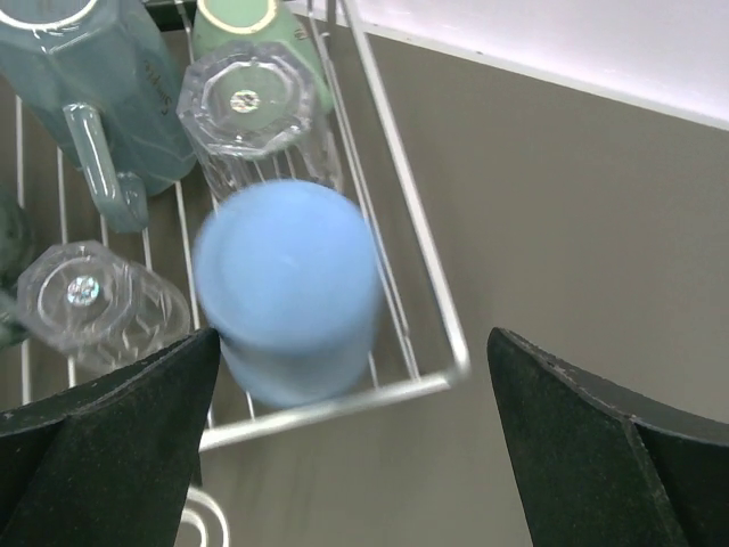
Query: Distance from the jaw tips to the mint mug near (89, 63) along the approach axis in cm? Just the number.
Result: 12.3
Query: Along the approach axis only, how far from the fingertips to the blue tumbler in cm? Just the number.
Result: 0.8
Query: Say the depth of the silver dish rack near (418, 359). (in cm) Just the number.
Result: 31.4
